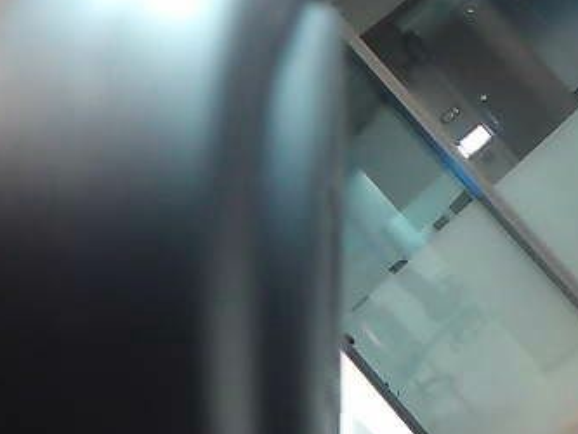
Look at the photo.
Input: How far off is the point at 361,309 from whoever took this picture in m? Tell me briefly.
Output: About 2.65 m.
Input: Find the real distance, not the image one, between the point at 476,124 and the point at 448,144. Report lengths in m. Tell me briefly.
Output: ~0.17 m
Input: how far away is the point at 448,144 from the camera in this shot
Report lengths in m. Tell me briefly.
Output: 2.74 m or so.
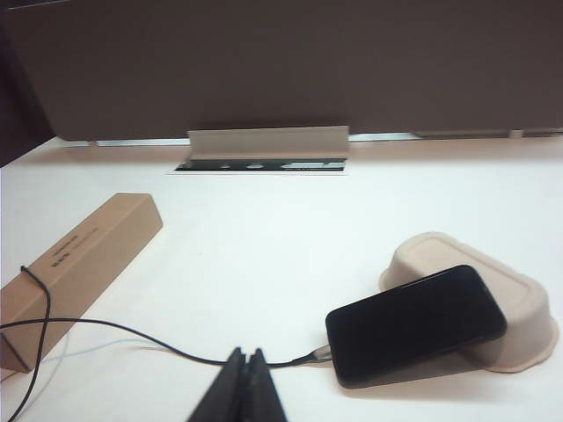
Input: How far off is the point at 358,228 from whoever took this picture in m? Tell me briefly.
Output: About 0.61 m.
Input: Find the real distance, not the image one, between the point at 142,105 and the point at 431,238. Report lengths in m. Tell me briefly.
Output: ~0.74 m
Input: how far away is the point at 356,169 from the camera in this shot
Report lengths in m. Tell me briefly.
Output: 0.77 m or so.
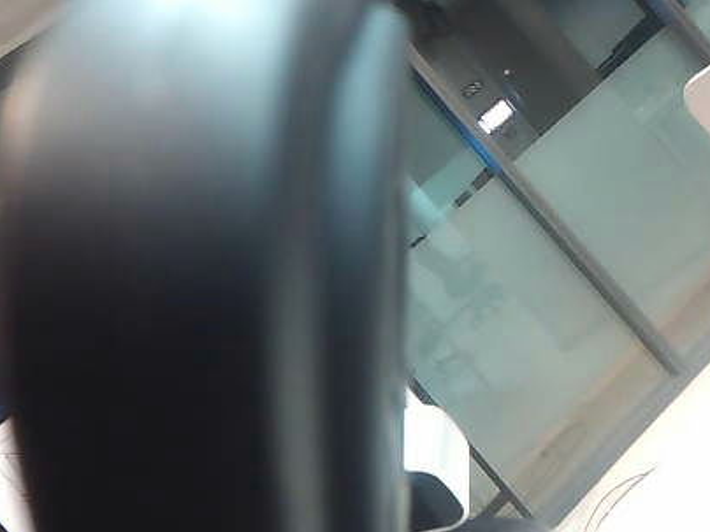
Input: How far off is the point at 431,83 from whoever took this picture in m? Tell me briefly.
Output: About 2.86 m.
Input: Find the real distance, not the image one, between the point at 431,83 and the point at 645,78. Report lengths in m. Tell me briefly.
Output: ~0.81 m
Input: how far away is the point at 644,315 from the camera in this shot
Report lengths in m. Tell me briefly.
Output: 2.78 m or so.
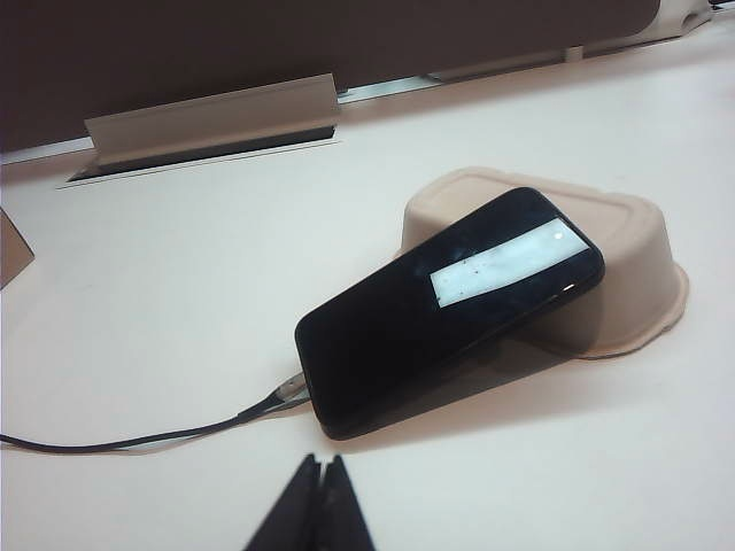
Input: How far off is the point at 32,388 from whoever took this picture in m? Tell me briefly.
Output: About 0.35 m.
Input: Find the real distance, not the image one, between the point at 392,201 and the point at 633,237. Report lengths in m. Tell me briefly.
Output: ~0.24 m
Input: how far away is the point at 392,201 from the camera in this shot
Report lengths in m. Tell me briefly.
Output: 0.47 m or so.
